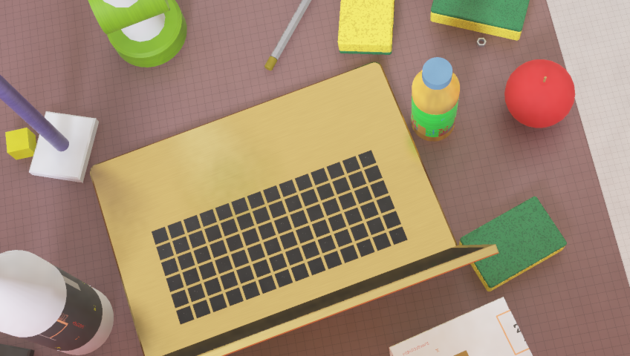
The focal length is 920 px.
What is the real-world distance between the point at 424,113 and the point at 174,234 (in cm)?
30.8

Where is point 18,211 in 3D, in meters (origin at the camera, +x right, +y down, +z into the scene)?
(-0.343, 0.039, 1.067)

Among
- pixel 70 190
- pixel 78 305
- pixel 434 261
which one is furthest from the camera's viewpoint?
pixel 70 190

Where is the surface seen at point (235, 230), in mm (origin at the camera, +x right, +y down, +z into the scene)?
(-88, 58, 1023)

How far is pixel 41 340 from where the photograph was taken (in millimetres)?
893

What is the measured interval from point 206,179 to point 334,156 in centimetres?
14.7

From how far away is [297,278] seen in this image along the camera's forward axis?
1.000 meters

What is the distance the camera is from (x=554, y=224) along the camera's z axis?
0.977 m

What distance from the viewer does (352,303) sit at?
0.774 metres

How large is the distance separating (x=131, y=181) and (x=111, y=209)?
39 millimetres

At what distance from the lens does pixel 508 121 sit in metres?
1.045

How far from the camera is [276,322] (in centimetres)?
81.8

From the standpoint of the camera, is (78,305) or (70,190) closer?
(78,305)

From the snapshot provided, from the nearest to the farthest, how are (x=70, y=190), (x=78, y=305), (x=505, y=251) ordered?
(x=78, y=305) → (x=505, y=251) → (x=70, y=190)

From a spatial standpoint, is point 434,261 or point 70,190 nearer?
point 434,261

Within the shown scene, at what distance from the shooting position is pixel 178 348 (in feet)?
3.251

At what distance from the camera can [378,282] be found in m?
0.851

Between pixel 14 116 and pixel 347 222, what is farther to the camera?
pixel 14 116

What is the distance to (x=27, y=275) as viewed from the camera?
819 millimetres

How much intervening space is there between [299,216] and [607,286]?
1.112 ft

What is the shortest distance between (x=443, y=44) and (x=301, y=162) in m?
0.220

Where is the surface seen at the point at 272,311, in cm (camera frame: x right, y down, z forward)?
(-4.6, 14.4, 99.3)

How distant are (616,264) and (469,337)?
0.201 meters
